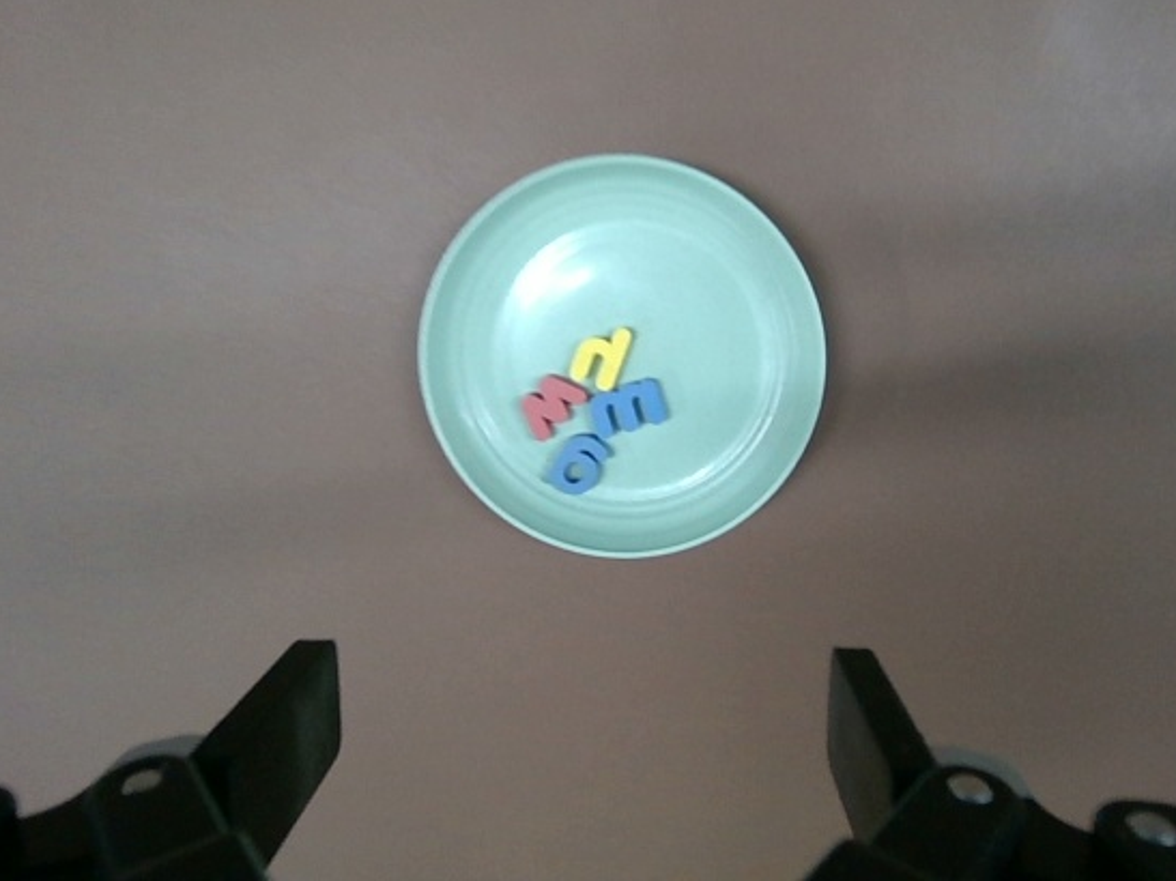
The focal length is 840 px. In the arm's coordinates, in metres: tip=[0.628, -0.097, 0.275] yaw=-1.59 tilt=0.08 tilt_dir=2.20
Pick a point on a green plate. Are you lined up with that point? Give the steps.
Green plate: pixel (676, 261)
Where the gripper would land: (652, 424)
Offset right in the image ≈ 0.013 m
Offset up in the image ≈ 0.083 m
Image right, in the arm's axes = (cos(yaw), sin(yaw)) = (cos(-1.59), sin(-1.59)) = (-0.019, -1.000)
Image up, in the arm's axes = (-sin(yaw), cos(yaw)) = (1.000, -0.019)
Move = offset right · image right + offset up · image up = 0.013 · (-0.019, -1.000) + 0.083 · (1.000, -0.019) = (0.083, -0.015) m
Target = tip + move = (0.628, -0.097) + (0.083, -0.015) = (0.711, -0.112) m
Length of the move = √(0.083² + (-0.015)²) = 0.084 m
Lined up (within 0.02 m)? 0.084 ≥ 0.02, so no
